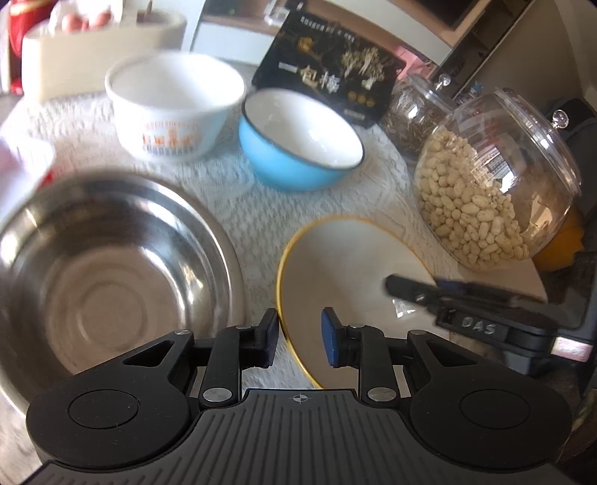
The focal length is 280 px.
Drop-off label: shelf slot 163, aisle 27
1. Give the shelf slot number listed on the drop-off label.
The shelf slot number is 163.
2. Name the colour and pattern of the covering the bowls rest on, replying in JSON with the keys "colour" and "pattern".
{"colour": "white", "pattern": "lace-like"}
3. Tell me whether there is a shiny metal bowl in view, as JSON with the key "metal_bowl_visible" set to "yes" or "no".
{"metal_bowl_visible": "yes"}
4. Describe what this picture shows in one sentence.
A black gripper holds the rim of a white bowl with a gold-coloured edge, on a table with other bowls, a black packet and clear jars.
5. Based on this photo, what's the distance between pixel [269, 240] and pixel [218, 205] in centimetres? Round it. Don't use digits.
six centimetres
